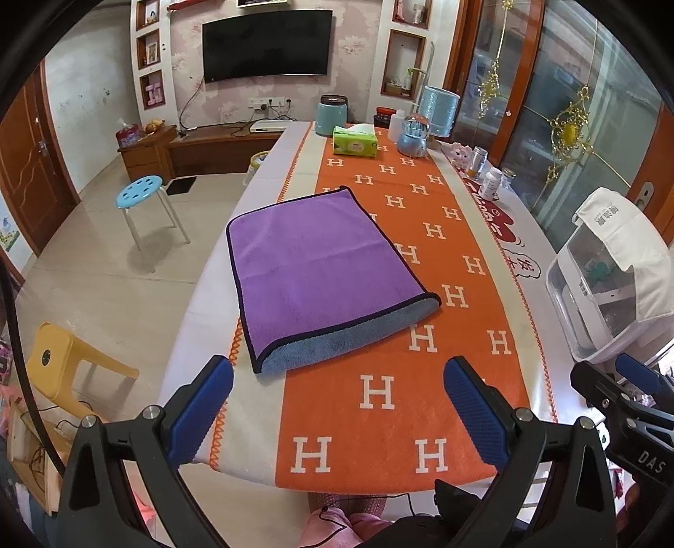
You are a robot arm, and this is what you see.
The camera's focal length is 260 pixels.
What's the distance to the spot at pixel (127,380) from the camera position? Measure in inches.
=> 35.9 in
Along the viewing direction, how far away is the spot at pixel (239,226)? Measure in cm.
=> 47.8 cm
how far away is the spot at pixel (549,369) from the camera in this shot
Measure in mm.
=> 336 mm
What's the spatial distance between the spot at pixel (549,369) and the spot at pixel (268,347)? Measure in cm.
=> 48.4 cm
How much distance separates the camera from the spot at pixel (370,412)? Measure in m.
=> 0.295 m
